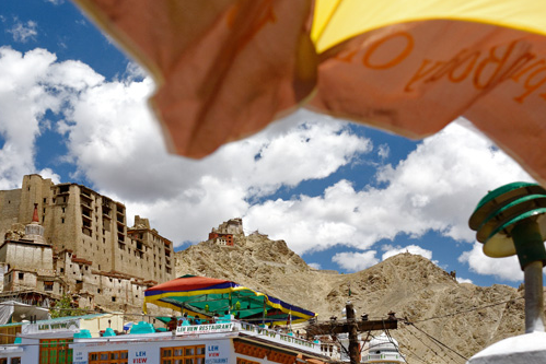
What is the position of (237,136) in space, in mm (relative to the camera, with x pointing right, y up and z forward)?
(-86, 112, 1976)

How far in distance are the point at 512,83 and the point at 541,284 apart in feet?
3.27

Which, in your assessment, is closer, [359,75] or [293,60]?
[293,60]

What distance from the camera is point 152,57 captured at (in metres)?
1.79

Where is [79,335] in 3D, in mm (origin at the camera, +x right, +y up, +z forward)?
(-8678, -6853, 36258)

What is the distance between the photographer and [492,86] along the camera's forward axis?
3.06 m

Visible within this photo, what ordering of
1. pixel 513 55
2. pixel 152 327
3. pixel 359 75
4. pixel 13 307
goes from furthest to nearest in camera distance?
1. pixel 13 307
2. pixel 152 327
3. pixel 513 55
4. pixel 359 75

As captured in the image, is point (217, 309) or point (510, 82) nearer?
point (510, 82)

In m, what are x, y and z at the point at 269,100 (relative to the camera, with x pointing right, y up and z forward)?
(-0.01, 0.20, 1.98)

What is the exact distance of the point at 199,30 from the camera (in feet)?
6.03

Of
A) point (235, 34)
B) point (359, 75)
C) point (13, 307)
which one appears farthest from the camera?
point (13, 307)

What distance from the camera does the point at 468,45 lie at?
2.66 meters

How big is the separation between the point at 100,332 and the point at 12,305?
9.55 meters

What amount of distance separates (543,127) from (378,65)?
1309 mm

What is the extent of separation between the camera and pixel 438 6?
2049 mm

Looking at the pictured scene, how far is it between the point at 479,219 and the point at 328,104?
66.0 inches

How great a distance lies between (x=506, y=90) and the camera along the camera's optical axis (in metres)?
3.26

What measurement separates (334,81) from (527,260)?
5.81ft

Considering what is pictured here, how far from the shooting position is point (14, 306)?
44.4 metres

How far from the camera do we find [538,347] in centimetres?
334

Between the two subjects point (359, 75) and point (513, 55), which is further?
point (513, 55)

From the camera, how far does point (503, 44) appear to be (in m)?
2.83

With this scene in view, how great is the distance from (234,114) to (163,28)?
29 centimetres
